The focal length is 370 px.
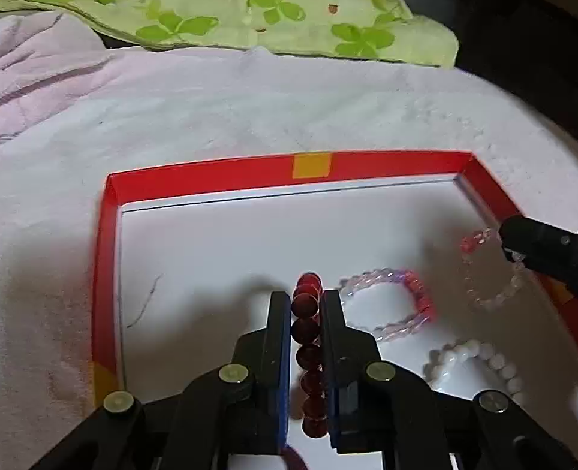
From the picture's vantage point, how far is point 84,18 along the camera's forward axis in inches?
13.83

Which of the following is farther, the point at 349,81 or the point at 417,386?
the point at 349,81

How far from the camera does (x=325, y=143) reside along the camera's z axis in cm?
29.2

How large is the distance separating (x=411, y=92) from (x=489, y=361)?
1.117ft

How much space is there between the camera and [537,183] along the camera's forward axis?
1.039 ft

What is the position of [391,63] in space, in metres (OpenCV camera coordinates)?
(0.145, -0.241, 0.464)

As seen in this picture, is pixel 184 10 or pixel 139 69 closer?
pixel 139 69

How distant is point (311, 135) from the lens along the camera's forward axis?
0.974 feet

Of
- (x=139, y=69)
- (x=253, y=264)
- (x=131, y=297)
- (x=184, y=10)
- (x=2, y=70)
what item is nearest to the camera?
(x=131, y=297)

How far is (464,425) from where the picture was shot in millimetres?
68

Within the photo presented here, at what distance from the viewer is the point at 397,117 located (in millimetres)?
348

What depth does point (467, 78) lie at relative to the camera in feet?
1.603

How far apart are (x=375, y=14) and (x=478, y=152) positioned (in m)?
0.364

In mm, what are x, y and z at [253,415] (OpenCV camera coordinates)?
(-8, 41, 76)

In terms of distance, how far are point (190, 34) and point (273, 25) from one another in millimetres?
123

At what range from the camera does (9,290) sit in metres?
0.163

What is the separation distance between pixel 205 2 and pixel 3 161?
0.361 m

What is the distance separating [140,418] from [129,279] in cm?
11.9

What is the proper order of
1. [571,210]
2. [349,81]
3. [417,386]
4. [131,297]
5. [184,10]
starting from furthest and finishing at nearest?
[184,10] > [349,81] > [571,210] > [131,297] > [417,386]

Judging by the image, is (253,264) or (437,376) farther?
(253,264)

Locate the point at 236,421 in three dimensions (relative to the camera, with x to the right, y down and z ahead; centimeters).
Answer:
(-1.2, 4.2, 7.5)

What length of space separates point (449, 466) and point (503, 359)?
0.150 metres

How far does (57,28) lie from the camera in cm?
30.2
